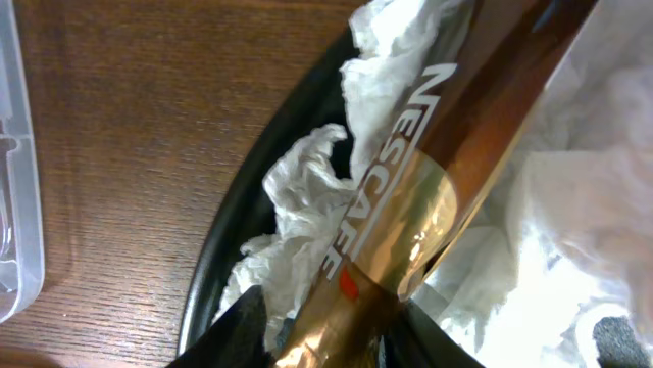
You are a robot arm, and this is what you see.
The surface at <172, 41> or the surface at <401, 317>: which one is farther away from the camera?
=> surface at <172, 41>
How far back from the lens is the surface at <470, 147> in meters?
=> 0.064
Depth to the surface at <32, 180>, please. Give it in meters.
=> 0.126
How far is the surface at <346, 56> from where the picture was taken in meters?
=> 0.104
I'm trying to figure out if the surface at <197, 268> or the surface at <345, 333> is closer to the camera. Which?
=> surface at <345, 333>
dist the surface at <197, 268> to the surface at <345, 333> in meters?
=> 0.076
